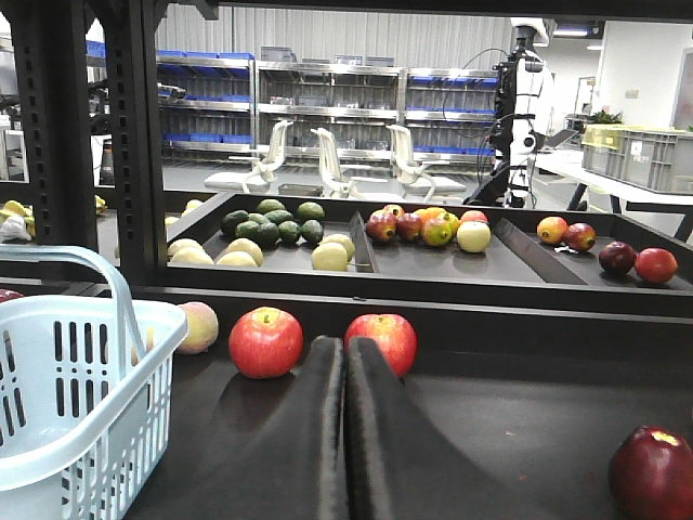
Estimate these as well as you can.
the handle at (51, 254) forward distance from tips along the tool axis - 28 centimetres
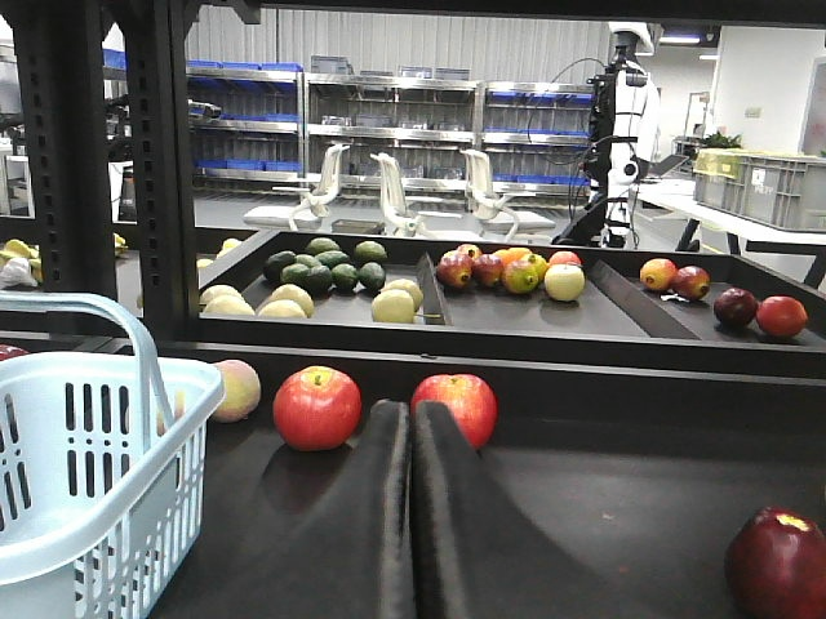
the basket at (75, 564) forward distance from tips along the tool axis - 18 centimetres
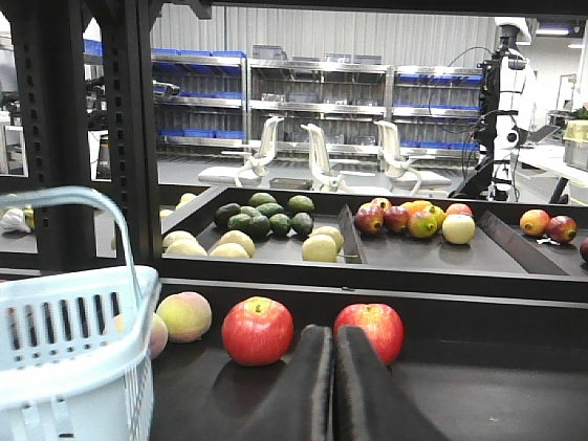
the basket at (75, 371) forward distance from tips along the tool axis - 19 centimetres
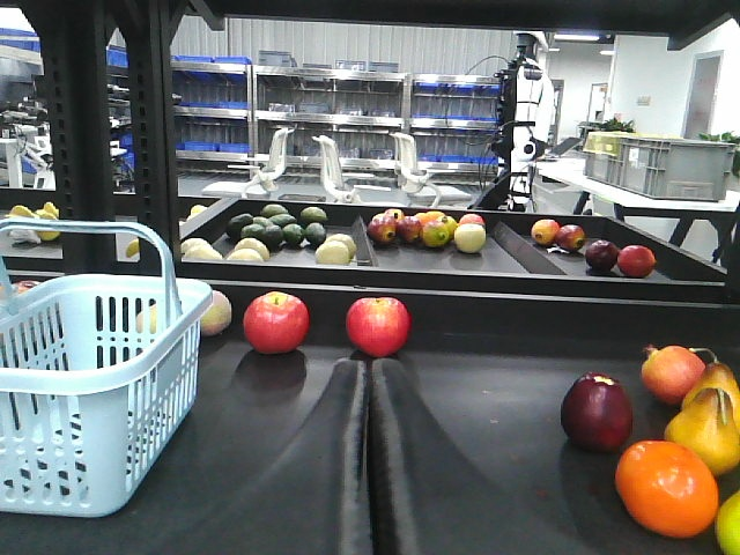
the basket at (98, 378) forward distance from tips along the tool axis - 29 centimetres
